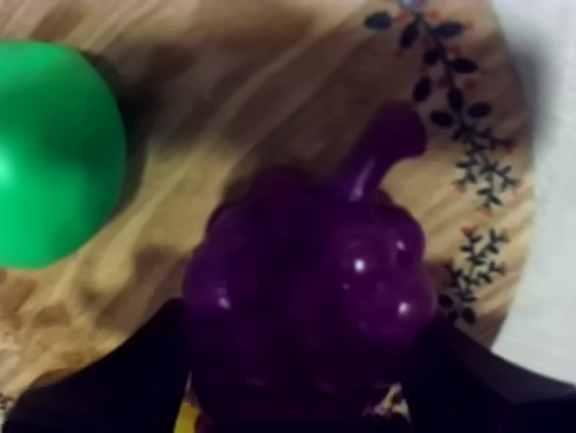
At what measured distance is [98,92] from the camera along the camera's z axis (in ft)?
0.358

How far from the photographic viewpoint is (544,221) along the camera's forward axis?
0.483ft

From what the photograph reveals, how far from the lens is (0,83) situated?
9.2cm

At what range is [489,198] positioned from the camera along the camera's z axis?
0.136 meters

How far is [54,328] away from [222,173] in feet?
0.392

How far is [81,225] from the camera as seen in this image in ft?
0.369

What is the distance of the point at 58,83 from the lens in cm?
10.0

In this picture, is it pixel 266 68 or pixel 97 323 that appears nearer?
pixel 266 68

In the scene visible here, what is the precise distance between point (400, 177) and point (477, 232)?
3.3 centimetres

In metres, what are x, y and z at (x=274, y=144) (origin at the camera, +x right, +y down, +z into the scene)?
(-0.004, -0.023, 0.144)

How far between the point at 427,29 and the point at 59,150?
10.7cm

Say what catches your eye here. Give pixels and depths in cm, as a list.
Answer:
- pear (23, 166): 9.4 cm

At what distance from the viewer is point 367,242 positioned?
0.101m

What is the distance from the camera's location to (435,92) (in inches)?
4.97

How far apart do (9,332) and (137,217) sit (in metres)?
0.113

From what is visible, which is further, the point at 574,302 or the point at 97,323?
the point at 97,323

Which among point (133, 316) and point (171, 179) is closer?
point (171, 179)

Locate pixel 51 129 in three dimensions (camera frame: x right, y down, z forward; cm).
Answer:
(-5.8, -2.2, 9.7)
